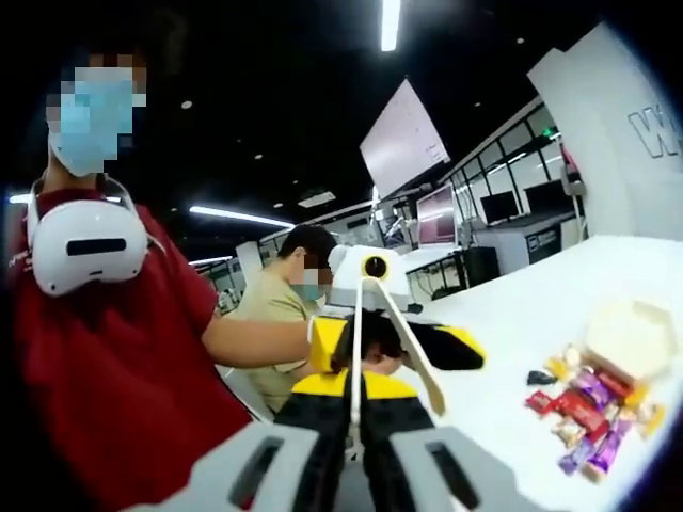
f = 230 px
Comparing the worktop at pixel (503, 320) and the spot at (370, 158), the more distant object is the spot at (370, 158).
From where the picture was taken, the spot at (463, 300) is about 60.2 centimetres away.
The distance from the camera to the spot at (531, 192) comes out to 228.6 centimetres.
The straight-line distance between the spot at (463, 300) and the worktop at pixel (503, 320) is 20.1 centimetres.
Along the camera's viewing axis, the spot at (332, 195) is 439.8 centimetres out.
